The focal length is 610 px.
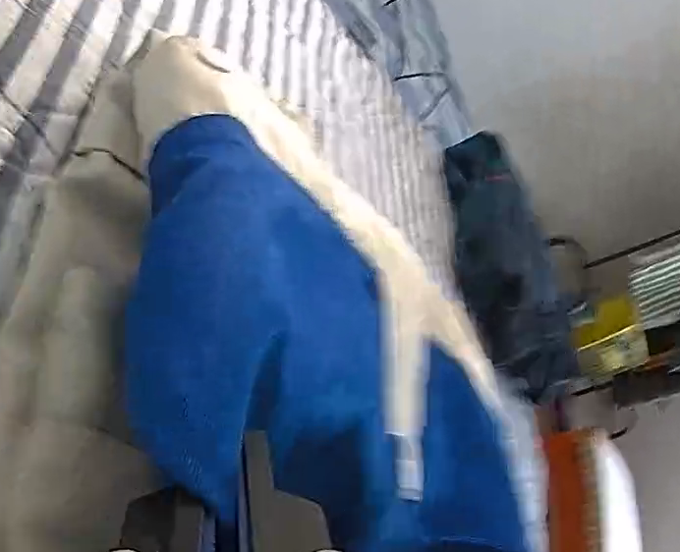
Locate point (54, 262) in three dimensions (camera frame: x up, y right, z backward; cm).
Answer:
(0.4, -8.1, -15.9)

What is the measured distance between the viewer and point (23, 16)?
200mm

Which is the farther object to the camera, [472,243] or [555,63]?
[555,63]

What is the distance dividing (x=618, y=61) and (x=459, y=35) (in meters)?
0.58

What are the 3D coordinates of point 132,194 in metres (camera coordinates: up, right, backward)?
(0.025, -0.062, -0.173)

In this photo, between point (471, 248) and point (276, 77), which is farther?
point (471, 248)

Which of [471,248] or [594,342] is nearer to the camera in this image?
[471,248]

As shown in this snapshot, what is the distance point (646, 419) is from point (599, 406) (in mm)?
303

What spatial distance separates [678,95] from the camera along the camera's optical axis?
1.87 metres

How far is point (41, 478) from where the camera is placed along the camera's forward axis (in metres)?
0.12

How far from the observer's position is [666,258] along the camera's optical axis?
2.07m

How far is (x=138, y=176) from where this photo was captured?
0.18 metres

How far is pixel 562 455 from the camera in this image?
1911 millimetres

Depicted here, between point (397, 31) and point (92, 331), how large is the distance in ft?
2.81

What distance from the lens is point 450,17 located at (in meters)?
1.69

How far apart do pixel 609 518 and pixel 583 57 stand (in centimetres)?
147.7

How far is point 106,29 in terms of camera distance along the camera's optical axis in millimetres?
249
